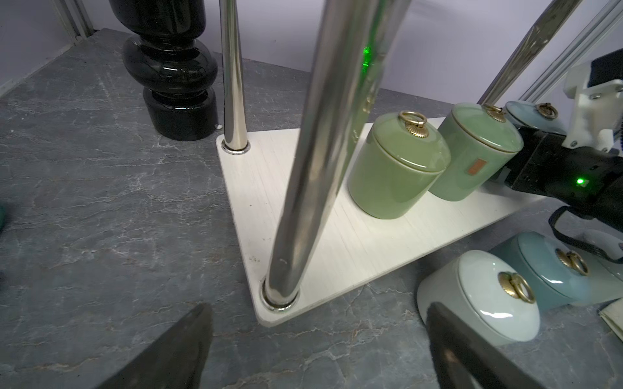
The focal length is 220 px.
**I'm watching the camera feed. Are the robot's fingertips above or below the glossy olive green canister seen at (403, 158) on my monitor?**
below

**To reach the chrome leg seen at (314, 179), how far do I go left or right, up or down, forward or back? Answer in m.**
right by 0.000 metres, then up by 0.062 metres, then back by 0.003 metres

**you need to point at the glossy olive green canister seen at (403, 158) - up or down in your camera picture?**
up

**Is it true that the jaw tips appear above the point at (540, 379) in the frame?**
yes

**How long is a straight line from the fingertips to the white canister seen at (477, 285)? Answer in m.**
0.169 metres

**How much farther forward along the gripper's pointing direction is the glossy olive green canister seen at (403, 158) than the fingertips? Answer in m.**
0.107 metres

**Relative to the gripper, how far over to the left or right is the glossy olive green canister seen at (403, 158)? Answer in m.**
right by 0.072 metres

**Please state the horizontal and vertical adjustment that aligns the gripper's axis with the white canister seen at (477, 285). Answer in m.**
right by 0.140 metres, then down by 0.064 metres

